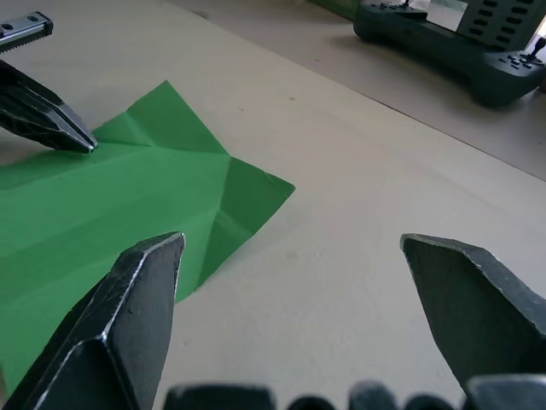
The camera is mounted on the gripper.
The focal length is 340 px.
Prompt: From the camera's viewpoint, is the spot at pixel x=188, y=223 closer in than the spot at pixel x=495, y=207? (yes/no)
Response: Yes

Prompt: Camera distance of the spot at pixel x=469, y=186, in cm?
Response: 23.1 cm

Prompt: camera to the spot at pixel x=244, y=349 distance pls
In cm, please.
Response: 13.9 cm

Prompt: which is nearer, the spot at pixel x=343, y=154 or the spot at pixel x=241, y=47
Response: The spot at pixel x=343, y=154

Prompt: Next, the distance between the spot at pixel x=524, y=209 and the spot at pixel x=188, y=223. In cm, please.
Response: 21.6 cm

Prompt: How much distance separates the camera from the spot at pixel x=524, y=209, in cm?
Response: 21.9 cm

